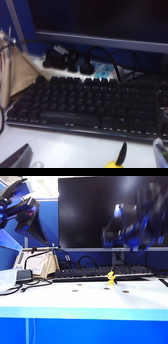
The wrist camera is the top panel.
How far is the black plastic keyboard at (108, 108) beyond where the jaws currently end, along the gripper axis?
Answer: The approach depth from the fingertips to the black plastic keyboard at (108, 108) is about 15.4 cm.
